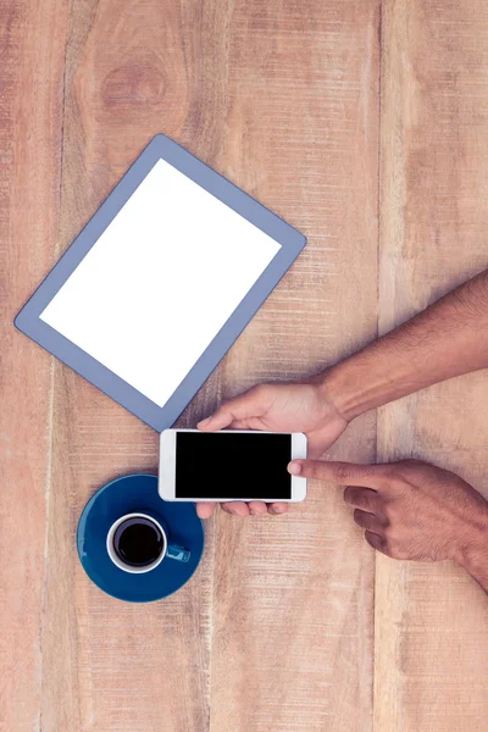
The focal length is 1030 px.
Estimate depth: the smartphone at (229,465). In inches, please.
38.1 inches.
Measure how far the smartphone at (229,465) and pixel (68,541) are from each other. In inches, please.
7.5 inches.
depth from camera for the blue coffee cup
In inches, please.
39.4 inches.
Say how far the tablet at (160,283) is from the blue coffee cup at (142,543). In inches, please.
10.2 inches.
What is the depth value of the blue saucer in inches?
40.1 inches.
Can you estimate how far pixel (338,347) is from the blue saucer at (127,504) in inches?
10.4 inches.
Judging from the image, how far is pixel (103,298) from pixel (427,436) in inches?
14.1 inches.
